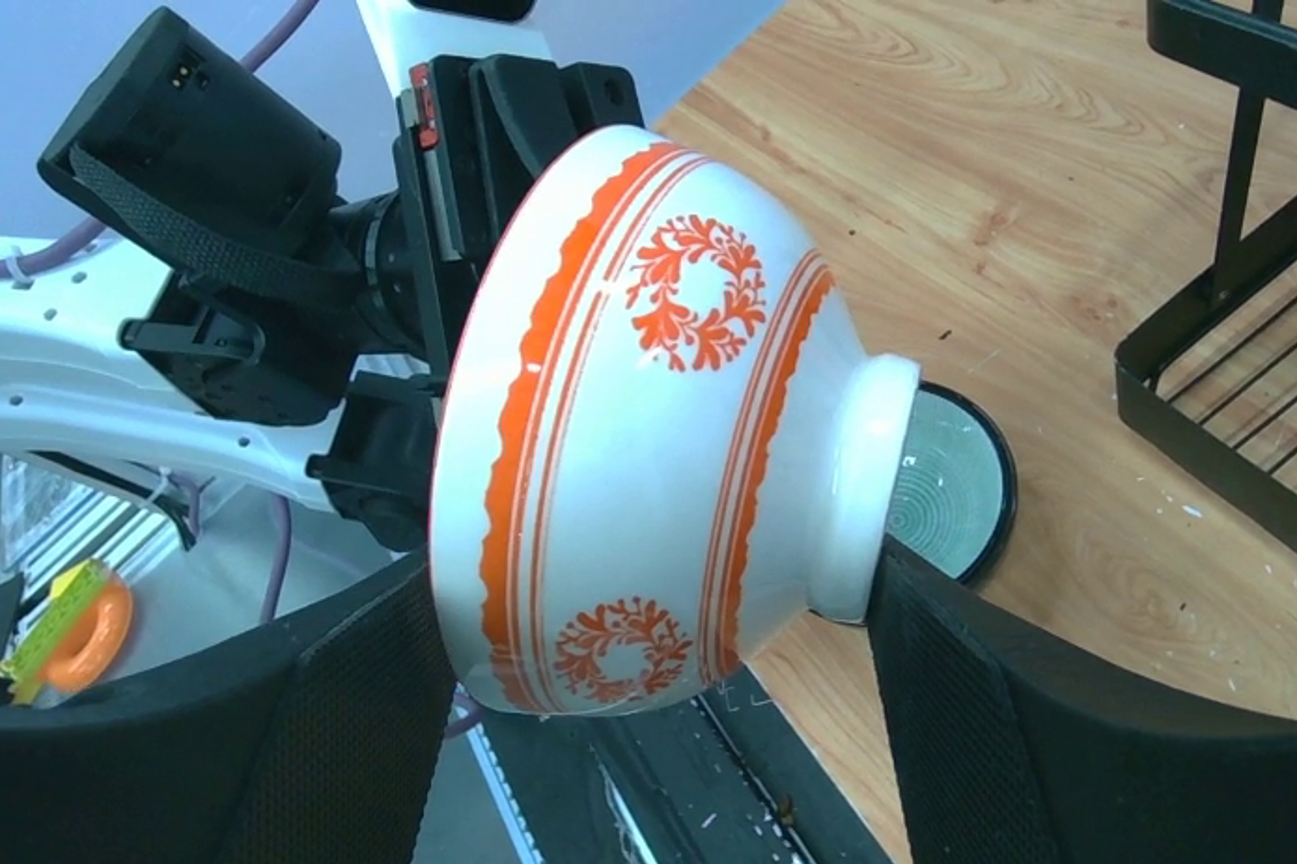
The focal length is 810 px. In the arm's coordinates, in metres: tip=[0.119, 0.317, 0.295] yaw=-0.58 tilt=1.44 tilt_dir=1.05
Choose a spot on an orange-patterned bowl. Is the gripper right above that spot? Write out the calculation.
Orange-patterned bowl: pixel (670, 433)
Spot straight below the gripper: (953, 784)
Gap right in the image: about 0.021 m, after correcting for the viewing angle (in raw pixels, the point is left of the landing spot)
Gap up in the image: about -0.002 m
Image right, in the arm's axes = (cos(yaw), sin(yaw)) = (cos(-0.58), sin(-0.58)) = (0.836, -0.548)
Image up, in the arm's axes = (-sin(yaw), cos(yaw)) = (0.548, 0.836)
Move = gap right * image right + gap up * image up = 0.021 * (0.836, -0.548) + (-0.002) * (0.548, 0.836) = (0.016, -0.013) m
Target = tip + move = (0.119, 0.317) + (0.016, -0.013) = (0.135, 0.304) m
Distance to move = sqrt(0.016^2 + (-0.013)^2) = 0.021 m
Lined up (within 0.02 m)? 0.021 >= 0.02, so no
